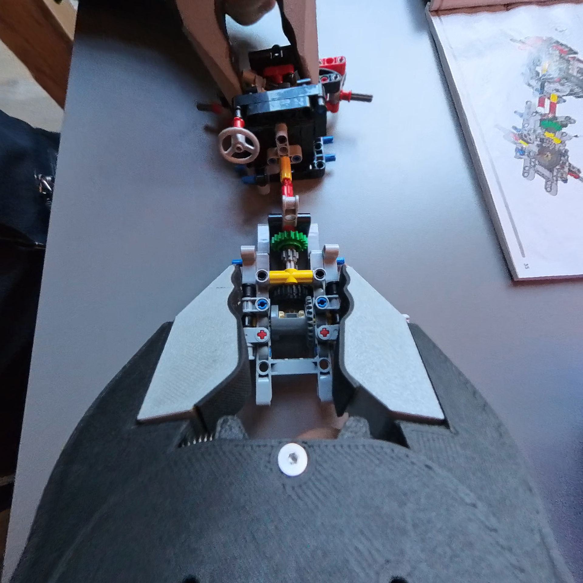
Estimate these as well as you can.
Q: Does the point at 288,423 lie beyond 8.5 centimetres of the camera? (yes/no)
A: Yes.
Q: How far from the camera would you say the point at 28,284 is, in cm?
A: 20.1 centimetres.
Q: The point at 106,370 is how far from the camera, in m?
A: 0.149 metres.
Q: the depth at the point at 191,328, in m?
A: 0.088 metres.
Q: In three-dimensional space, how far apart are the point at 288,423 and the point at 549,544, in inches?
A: 4.3 inches.
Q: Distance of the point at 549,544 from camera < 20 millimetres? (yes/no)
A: No.
